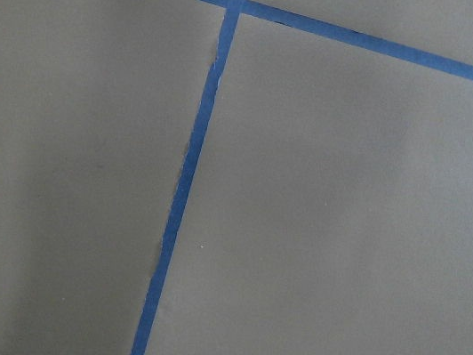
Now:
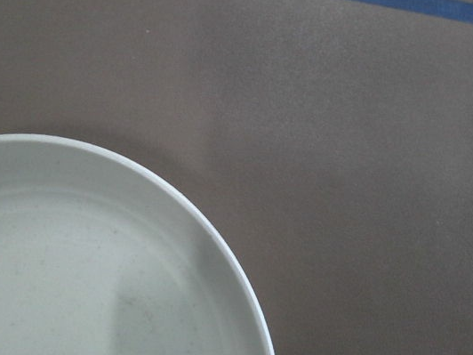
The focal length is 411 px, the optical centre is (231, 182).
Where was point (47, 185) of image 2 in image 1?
out of view
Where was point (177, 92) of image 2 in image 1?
out of view
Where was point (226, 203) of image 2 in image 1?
out of view
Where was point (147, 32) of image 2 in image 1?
out of view
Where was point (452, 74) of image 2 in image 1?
[69, 0]
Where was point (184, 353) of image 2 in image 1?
out of view
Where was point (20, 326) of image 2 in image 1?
out of view
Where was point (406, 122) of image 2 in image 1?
[39, 30]
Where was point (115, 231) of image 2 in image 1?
out of view
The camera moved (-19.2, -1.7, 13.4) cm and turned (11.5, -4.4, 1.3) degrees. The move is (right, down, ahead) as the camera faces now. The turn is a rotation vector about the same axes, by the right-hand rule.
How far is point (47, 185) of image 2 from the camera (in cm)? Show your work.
Match in image 1: out of view, so can't triangulate
Estimated depth: about 17.5 cm
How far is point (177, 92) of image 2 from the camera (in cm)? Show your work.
Match in image 1: out of view, so can't triangulate
Estimated depth: about 19.1 cm
